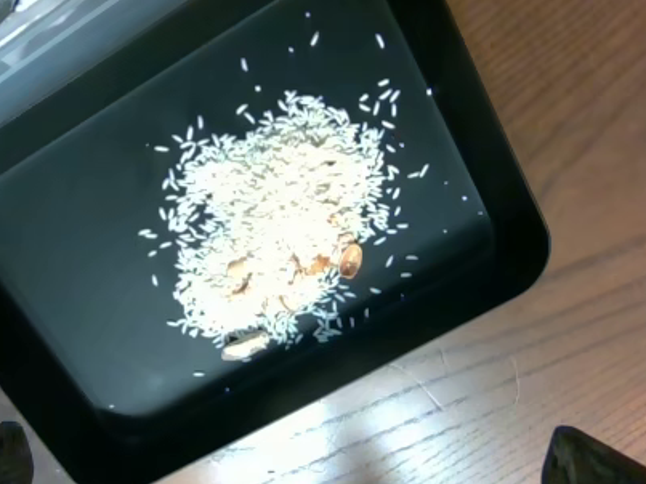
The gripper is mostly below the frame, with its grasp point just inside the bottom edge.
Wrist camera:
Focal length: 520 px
* **the black tray at (16,225) left-right relation to gripper:** left
* **fingers to the black tray at (16,225) forward along the gripper's axis (cm):** 19.1
